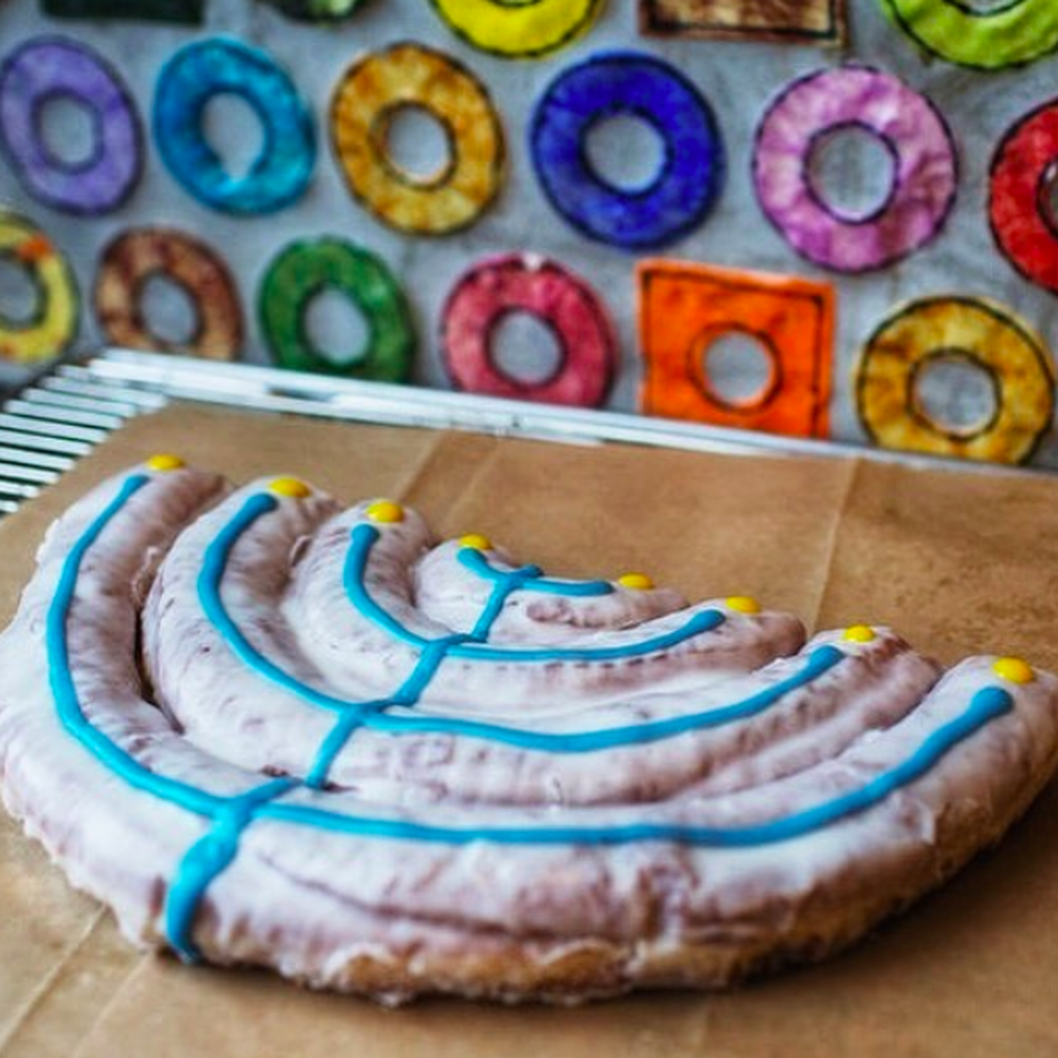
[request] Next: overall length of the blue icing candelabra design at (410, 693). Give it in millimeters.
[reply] About 250mm.
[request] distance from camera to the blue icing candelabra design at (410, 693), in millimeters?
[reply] 744mm or so.
